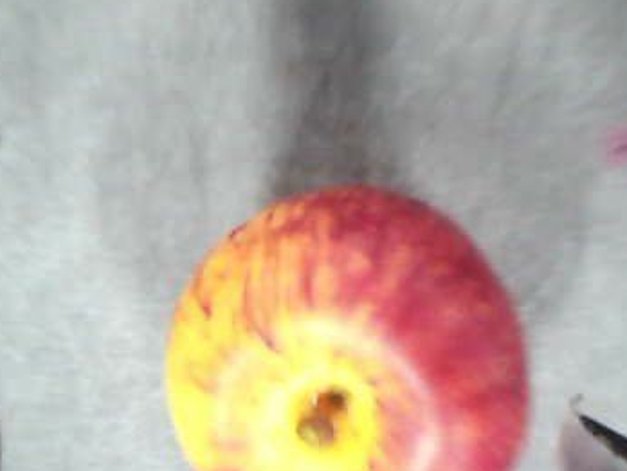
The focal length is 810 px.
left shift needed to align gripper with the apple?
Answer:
no
